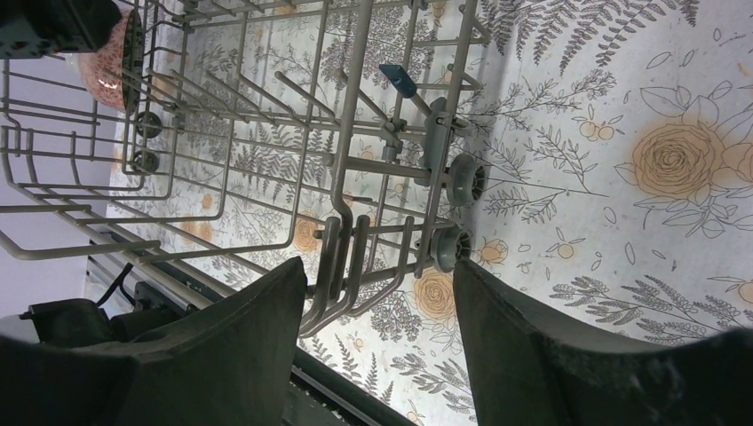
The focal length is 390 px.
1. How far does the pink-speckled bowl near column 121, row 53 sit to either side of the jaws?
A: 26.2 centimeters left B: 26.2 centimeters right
A
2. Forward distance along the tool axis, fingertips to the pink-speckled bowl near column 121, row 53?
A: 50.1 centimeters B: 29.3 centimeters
B
